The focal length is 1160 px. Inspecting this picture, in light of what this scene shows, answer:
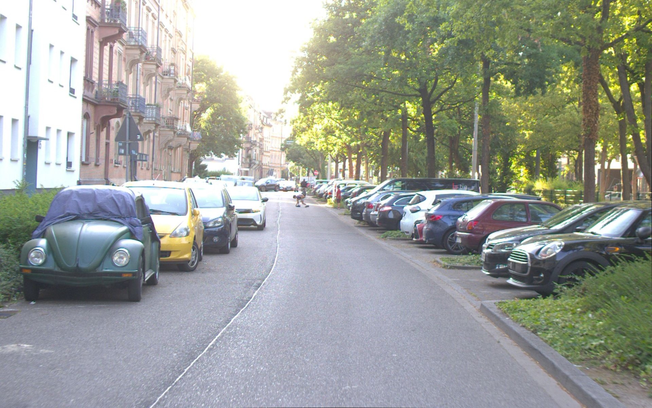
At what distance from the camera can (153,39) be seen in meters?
63.6

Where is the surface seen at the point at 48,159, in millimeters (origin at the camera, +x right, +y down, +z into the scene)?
(-9657, -1405, 40792)

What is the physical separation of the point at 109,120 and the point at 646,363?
151 ft

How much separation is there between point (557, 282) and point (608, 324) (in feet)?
13.9

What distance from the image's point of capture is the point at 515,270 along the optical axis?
54.5 feet

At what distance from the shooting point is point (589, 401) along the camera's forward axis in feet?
27.4

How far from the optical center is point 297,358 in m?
10.5

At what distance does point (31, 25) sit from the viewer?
37.3 metres

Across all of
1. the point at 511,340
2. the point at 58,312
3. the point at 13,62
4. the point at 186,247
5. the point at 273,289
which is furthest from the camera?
the point at 13,62

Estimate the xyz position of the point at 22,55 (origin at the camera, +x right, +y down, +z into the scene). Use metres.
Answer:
(-9.35, -4.44, 36.13)

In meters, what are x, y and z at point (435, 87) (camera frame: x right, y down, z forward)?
(4.68, -4.67, 48.65)

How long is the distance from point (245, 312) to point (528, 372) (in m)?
5.06

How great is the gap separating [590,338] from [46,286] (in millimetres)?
7307

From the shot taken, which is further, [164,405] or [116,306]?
[116,306]

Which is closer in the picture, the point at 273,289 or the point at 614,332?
the point at 614,332

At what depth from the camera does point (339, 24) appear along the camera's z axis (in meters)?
47.8

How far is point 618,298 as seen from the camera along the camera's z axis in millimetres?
11867

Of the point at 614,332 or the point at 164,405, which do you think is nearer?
the point at 164,405

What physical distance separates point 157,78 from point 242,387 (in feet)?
215

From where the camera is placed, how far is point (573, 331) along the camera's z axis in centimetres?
1138

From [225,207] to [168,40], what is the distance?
179 feet

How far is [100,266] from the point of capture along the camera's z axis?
1454 cm

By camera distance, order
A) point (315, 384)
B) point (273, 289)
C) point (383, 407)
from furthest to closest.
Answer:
point (273, 289) → point (315, 384) → point (383, 407)
